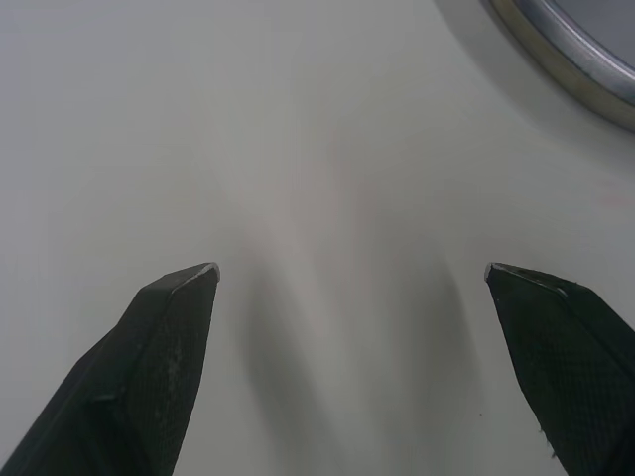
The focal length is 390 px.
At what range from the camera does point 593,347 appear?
6.2cm

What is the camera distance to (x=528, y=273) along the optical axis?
8.6cm

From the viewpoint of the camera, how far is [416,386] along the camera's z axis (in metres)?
0.12

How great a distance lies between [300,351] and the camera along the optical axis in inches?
4.92

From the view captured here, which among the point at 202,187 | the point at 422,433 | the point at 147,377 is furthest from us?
the point at 202,187

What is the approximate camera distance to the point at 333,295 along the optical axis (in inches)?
4.99

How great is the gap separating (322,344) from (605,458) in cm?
7.7

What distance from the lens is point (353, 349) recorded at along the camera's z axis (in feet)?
0.40

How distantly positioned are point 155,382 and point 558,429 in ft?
0.23

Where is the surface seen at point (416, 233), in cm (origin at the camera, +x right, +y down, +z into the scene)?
(3.1, -0.2, 12.7)

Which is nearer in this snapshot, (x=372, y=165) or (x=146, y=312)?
(x=146, y=312)

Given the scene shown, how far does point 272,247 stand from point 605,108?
0.355 ft

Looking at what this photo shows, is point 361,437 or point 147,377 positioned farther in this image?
point 361,437

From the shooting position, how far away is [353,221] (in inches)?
5.13

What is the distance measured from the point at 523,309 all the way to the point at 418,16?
0.12 m

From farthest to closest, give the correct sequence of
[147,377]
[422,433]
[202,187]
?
[202,187] > [422,433] > [147,377]

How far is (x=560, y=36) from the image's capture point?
0.377ft

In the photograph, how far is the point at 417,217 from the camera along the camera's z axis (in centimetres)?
12.7

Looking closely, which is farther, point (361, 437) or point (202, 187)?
point (202, 187)

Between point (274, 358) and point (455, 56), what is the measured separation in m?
0.12

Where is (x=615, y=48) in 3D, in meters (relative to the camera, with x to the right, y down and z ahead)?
(0.096, -0.062, 0.126)

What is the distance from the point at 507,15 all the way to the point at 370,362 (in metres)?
0.12

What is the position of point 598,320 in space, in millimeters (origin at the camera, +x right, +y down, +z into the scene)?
(47, 14, 65)
